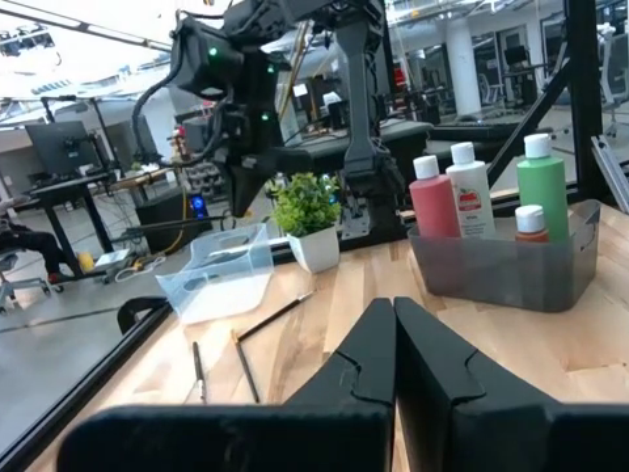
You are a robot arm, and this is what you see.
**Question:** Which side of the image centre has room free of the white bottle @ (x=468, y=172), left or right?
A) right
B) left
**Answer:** B) left

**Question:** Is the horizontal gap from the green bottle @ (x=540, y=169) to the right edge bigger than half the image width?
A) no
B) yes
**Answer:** A) no

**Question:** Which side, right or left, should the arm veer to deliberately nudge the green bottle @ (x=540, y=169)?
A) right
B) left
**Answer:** A) right

